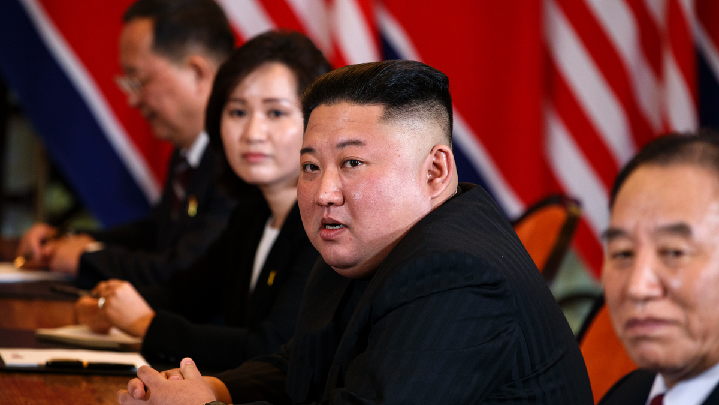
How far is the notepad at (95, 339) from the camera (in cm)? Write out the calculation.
Opposite edges: (35, 332), (142, 341)
True size across the line of sight ≈ 14.0 cm
Size in the image = √((142 − 35)² + (341 − 332)²) = 107 px
Focal length ≈ 3650 px
Depth = focal length × true size / size in the image = 3650 × 14.0 / 107 = 477.6 cm
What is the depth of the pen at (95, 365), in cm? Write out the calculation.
Opposite edges: (45, 362), (135, 366)
True size across the line of sight ≈ 11.1 cm
Size in the image = √((135 − 45)² + (366 − 362)²) = 90 px
Depth = focal length × true size / size in the image = 3650 × 11.1 / 90 = 450.2 cm
